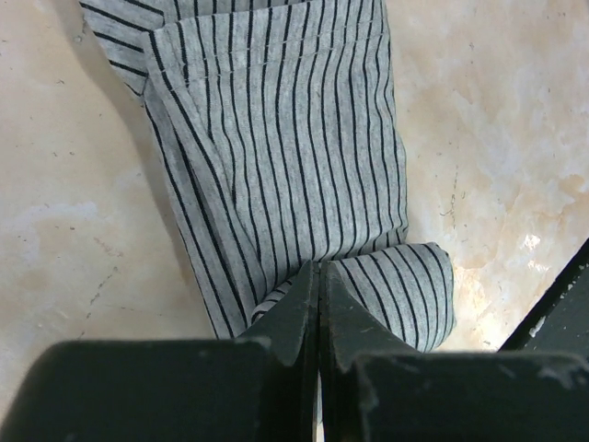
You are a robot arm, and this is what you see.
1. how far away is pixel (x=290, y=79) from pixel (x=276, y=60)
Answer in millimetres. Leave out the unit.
8
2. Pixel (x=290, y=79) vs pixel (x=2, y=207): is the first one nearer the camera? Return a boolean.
False
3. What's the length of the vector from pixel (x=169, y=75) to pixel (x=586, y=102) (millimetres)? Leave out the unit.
269
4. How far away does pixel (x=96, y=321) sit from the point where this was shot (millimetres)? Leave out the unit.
131
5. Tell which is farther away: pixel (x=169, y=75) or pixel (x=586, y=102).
pixel (x=586, y=102)
